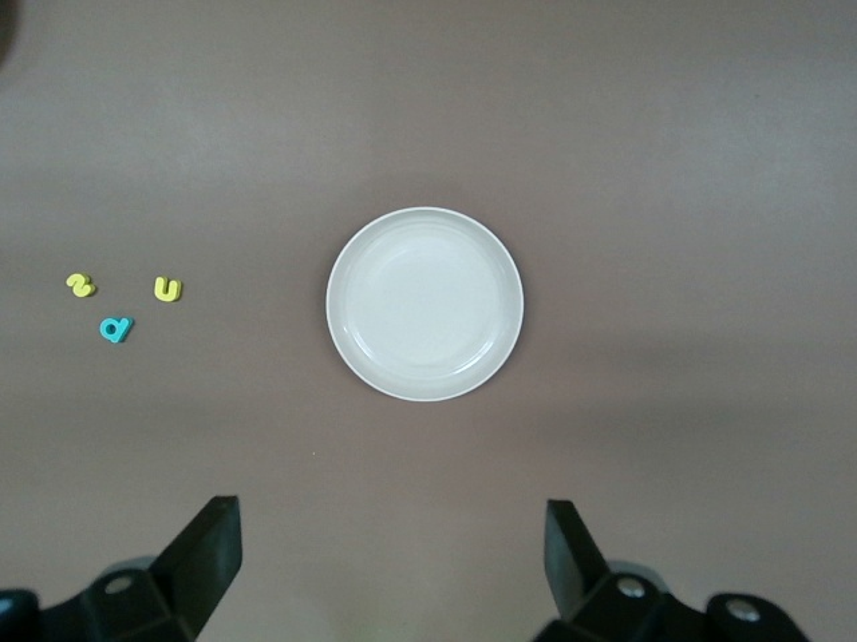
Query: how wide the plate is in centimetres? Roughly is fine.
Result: 20 centimeters
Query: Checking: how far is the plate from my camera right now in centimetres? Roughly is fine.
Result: 54 centimeters
